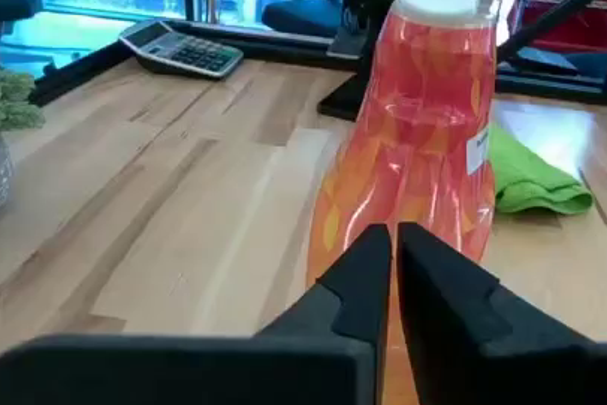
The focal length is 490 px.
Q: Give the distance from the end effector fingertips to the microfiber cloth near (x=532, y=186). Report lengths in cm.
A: 34.1
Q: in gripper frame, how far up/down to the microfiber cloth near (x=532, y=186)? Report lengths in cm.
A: down 10.5
